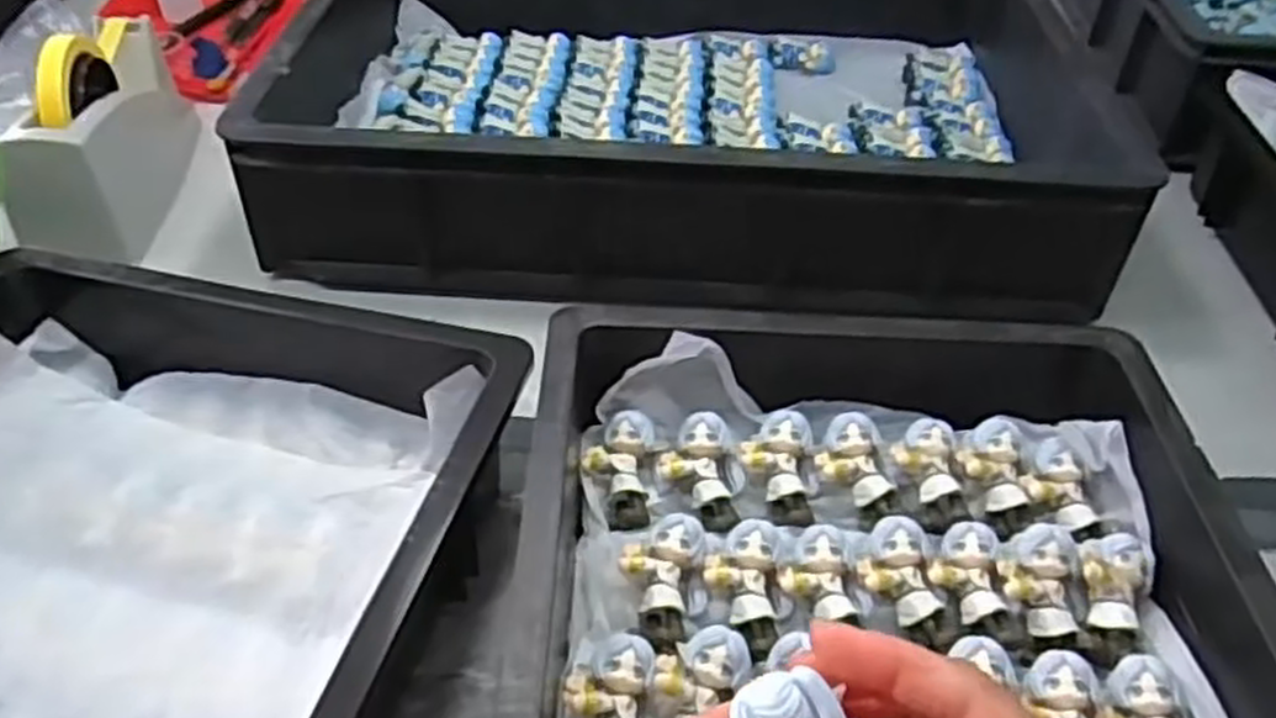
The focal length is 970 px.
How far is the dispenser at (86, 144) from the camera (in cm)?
72.1
